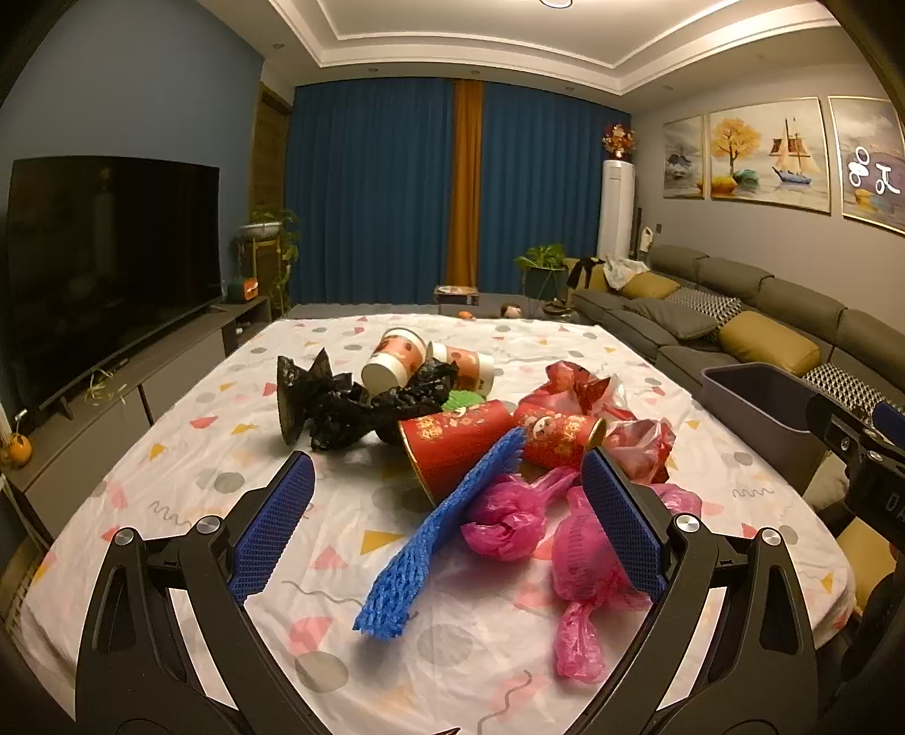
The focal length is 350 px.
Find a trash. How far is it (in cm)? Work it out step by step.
Location: (487, 441)
Edge pixels: (412, 465), (515, 420)
Span in the image = √((515 - 412)² + (465 - 420)²) = 112 px
Real span ≈ 9.0 cm
Depth = focal length × real span / span in the image = 350 × 9.0 / 112 = 28.1 cm
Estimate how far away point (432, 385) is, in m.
0.334
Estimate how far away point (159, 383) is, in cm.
103.3
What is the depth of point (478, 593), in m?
0.196
